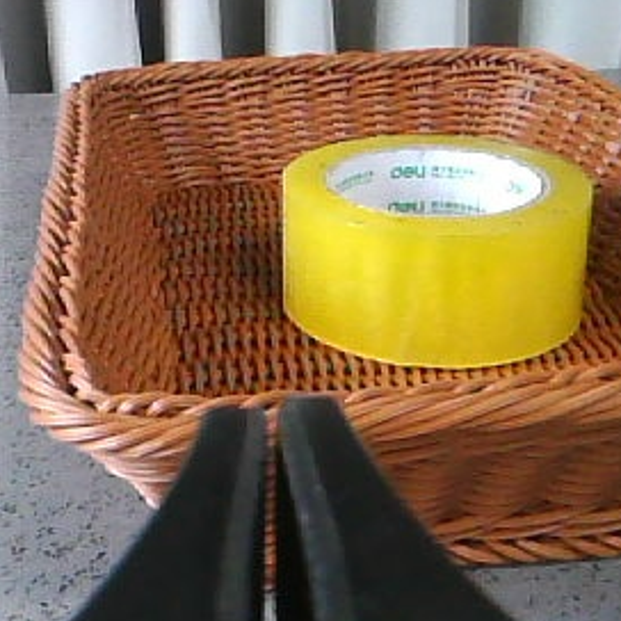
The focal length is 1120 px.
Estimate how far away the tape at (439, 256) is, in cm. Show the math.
Actual span ≈ 10.5 cm
Edges: (284, 252), (587, 252)
Span in pixels = 587 − 284 = 303 px
Distance = focal length × actual span / span in pixels = 1120 × 10.5 / 303 = 38.8 cm
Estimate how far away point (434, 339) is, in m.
0.368
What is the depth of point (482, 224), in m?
0.361
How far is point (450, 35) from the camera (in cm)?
77.3
